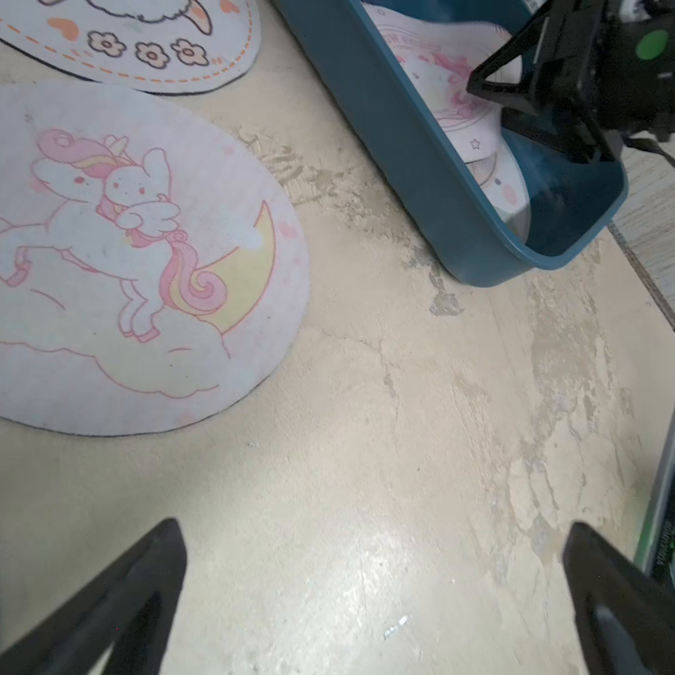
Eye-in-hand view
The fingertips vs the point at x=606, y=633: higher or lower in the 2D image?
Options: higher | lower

higher

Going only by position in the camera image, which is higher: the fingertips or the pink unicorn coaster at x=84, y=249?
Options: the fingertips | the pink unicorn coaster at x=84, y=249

the pink unicorn coaster at x=84, y=249

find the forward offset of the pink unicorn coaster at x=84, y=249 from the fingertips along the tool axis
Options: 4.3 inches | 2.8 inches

4.3 inches

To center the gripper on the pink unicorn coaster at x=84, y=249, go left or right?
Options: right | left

left

